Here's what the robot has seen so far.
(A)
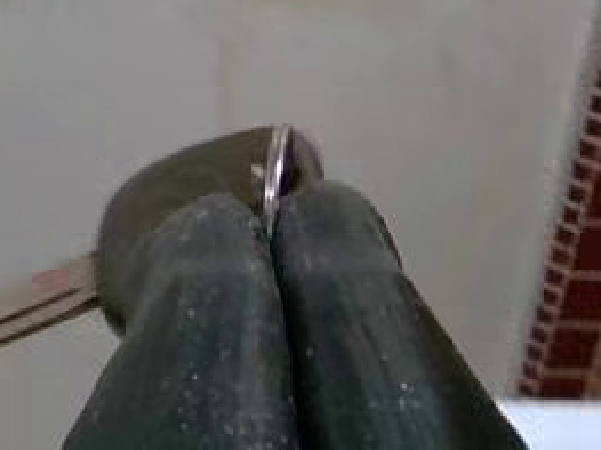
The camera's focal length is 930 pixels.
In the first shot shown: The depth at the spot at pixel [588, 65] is 30.0 in.
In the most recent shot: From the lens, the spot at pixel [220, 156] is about 4.5 in away.
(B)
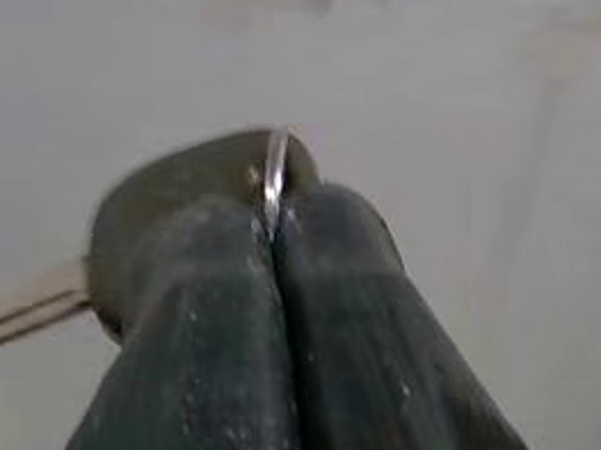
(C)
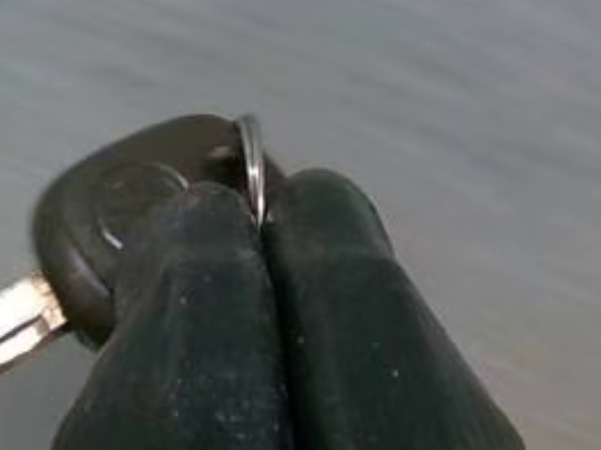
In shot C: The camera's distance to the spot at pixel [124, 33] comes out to 4.8 in.
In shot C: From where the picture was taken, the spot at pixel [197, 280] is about 2.9 in away.
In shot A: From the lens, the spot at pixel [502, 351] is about 34.4 in away.
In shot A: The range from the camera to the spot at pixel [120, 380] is 2.6 in.
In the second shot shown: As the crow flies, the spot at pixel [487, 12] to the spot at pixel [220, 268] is 22.9 in.
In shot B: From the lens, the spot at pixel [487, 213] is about 27.3 in away.
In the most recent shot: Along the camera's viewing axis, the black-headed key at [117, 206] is 4.0 in out.
